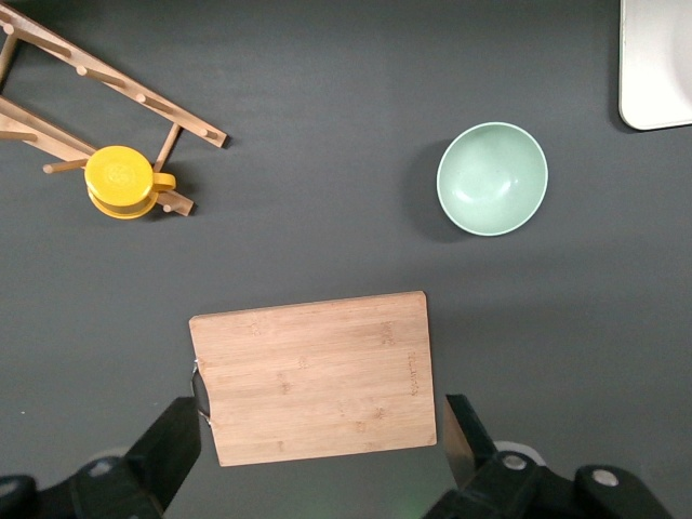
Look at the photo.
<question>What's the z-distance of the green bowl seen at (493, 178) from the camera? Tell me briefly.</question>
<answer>544 millimetres, roughly.</answer>
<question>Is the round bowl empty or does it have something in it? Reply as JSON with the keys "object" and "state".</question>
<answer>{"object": "bowl", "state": "empty"}</answer>
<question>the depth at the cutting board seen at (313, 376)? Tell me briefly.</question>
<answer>599 millimetres, roughly.</answer>
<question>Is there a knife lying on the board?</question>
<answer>No, there is no knife on the board.</answer>
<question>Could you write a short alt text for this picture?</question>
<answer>A cutting board, a bowl, a yellow mug and a wooden peg rack on a dark grey surface, seen from above.</answer>
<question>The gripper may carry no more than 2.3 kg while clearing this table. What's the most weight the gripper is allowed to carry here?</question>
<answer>The gripper may carry at most 2.3 kg.</answer>
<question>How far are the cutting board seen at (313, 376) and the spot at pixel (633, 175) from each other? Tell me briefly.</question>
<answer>About 516 millimetres, straight-line.</answer>
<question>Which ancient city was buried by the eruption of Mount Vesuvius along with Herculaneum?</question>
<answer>Pompeii</answer>
